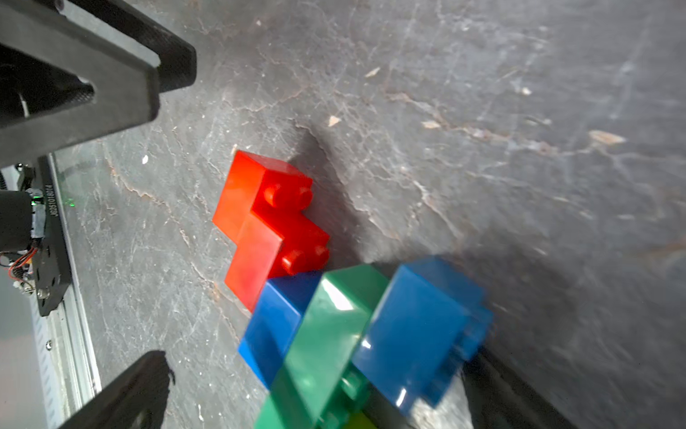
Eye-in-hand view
**Question:** Where along the depth axis is point <248, 273>, counting from the camera (centimetres)? Digits only.
**Answer:** 11.7

**Question:** Depth reading at point <228, 133> (centimetres)? Digits only.
**Answer:** 16.9

**Question:** What is the true 3D distance from point <325, 95> to point <333, 48> (centimetres)? Digits only.
**Answer:** 2.0

**Question:** What's the depth to point <333, 48> (centimetres)? Digits only.
**Answer:** 13.6

